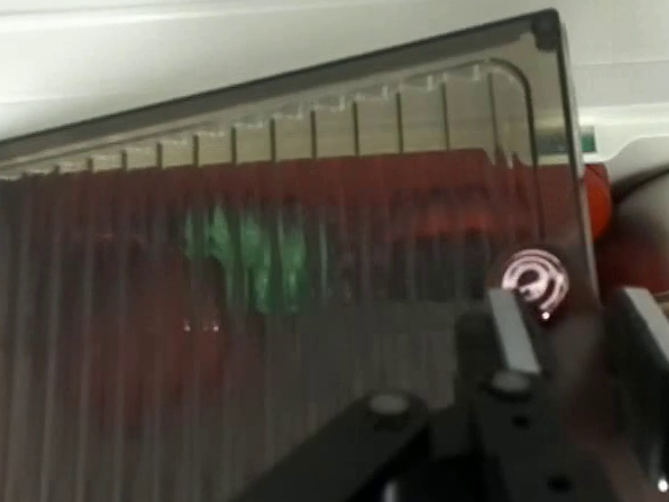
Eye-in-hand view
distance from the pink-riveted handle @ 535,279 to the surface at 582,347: 2.0 cm
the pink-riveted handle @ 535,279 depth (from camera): 18.6 cm
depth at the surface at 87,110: 25.3 cm
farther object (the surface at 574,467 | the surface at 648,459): the surface at 648,459
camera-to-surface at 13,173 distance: 24.2 cm
